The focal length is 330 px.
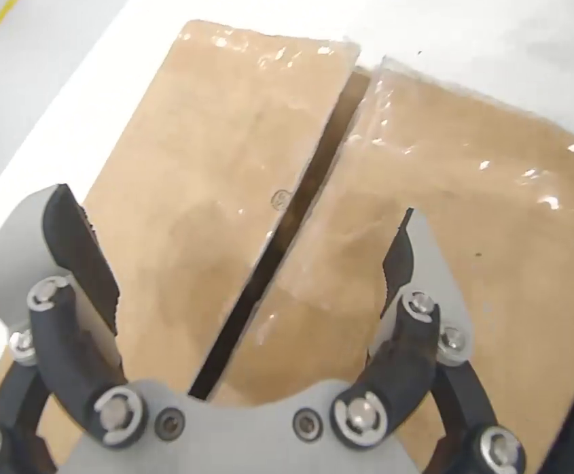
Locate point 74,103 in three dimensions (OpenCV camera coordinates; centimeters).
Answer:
(-29.5, -18.3, 39.6)

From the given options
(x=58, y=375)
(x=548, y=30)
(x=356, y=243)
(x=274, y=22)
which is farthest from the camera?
(x=274, y=22)

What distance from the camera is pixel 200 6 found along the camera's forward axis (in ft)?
1.235

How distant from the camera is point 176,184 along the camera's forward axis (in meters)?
0.169

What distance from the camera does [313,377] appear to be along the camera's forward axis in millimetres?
150

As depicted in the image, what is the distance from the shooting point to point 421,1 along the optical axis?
325mm

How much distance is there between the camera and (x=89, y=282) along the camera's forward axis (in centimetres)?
9.2

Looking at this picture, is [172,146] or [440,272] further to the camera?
[172,146]

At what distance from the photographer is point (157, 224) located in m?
0.169

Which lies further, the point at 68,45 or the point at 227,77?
the point at 68,45

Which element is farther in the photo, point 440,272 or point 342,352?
point 342,352

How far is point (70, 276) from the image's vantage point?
7.9 centimetres

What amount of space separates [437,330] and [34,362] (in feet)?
0.313

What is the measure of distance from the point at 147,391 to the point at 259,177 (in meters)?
0.114

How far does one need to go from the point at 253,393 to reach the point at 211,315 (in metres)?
0.037

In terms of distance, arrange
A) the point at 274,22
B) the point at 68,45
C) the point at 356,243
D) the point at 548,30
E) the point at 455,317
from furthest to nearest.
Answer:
the point at 68,45 → the point at 274,22 → the point at 548,30 → the point at 356,243 → the point at 455,317

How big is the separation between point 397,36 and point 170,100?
10.55 inches

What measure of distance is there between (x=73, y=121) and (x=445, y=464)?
0.499 meters

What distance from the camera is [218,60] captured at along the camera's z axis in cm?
17.4

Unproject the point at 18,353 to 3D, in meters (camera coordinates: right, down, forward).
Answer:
(-0.064, 0.028, 0.071)

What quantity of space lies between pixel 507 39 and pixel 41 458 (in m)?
0.428

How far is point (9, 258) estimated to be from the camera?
3.00 inches

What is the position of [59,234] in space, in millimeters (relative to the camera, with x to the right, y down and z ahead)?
(-66, 0, 86)
